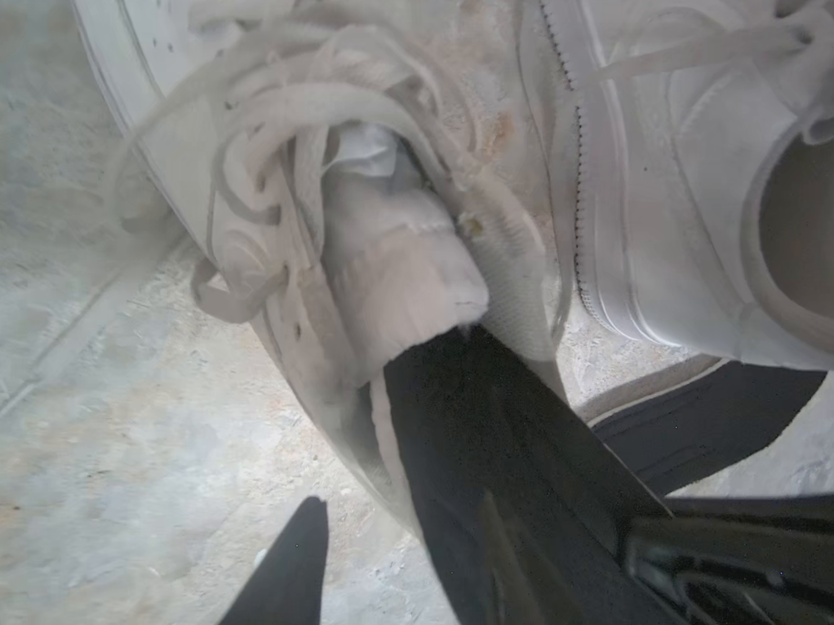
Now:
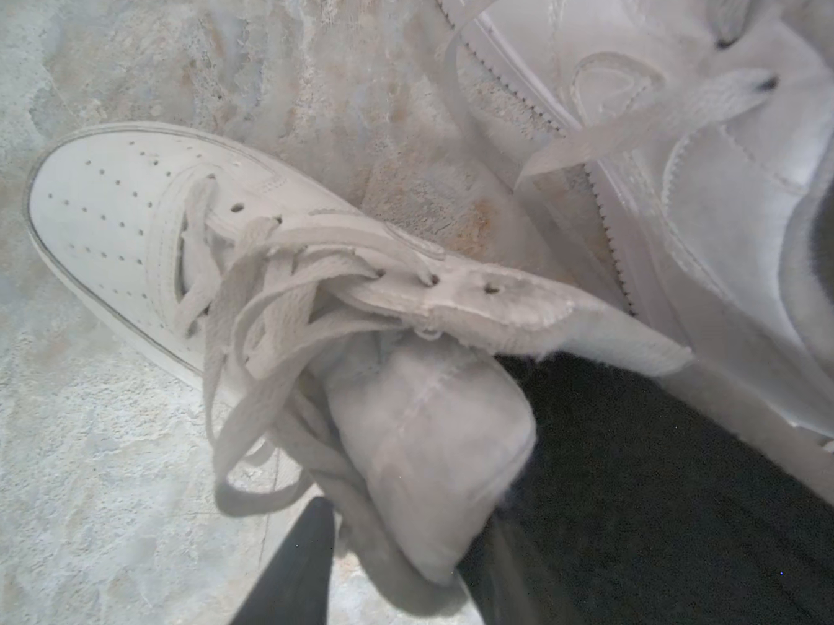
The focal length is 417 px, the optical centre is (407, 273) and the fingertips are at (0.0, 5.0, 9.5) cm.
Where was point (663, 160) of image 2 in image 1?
[700, 94]
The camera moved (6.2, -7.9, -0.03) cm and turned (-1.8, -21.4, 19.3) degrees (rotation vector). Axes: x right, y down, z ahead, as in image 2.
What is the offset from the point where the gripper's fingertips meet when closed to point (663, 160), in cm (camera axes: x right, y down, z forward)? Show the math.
Same point in image 1: (700, 94)
Lens distortion: small
With the camera's turn undone = (700, 94) rotated by (1.8, 21.4, -19.3) degrees = (907, -162)
Disparity in y = -162 − 160 = -322 px
Pixels from centre = -162 − 273 = -435 px
Depth = (focal length × move down − pixels from centre × move ahead) / disparity = (417 × (-7.9) − (-435) × (-0.03)) / (-322) = (-3294.3 − 13.05) / (-322) = -3307.35 / (-322) = 10.3 cm
Right of the camera ≈ 6.4 cm
Down from the camera ≈ -2.6 cm
From the fingertips = (right, down, depth) − fingertips = (6.4, -2.6, 10.3) − (0.0, 5.0, 9.5) = (6.4, -7.6, 0.8) cm
Between the fingers? no
